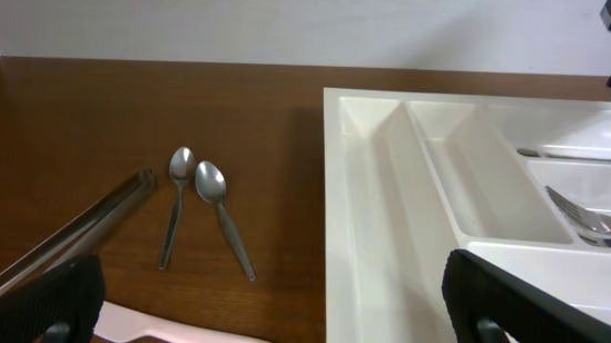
[request] Shifting the gripper to the camera's right: is that moving closer to the slim metal handle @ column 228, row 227?
[reply] no
[request] Measuring the slim metal handle's sideways offset from the gripper along the camera's right-to-left axis, is it negative or positive?
[reply] positive
